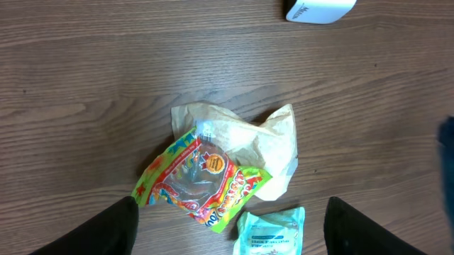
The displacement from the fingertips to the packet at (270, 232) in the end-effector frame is 66 millimeters right, 229 millimeters down and 177 millimeters forward.
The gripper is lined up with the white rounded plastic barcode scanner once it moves 130 millimeters right and 78 millimeters up.
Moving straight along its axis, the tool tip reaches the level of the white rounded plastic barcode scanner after 304 millimeters.
